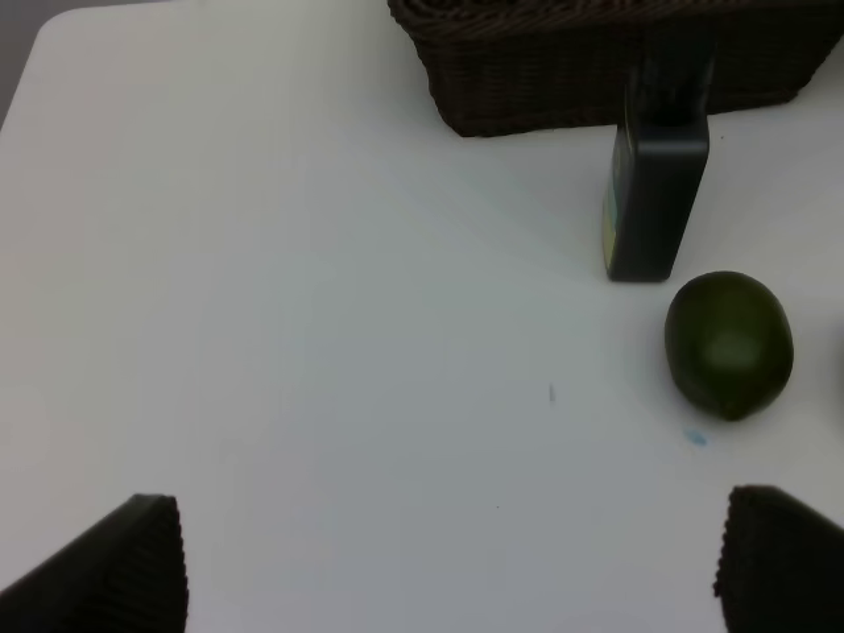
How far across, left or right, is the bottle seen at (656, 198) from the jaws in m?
Right: 0.108 metres.
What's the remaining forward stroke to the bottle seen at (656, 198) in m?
0.278 metres.
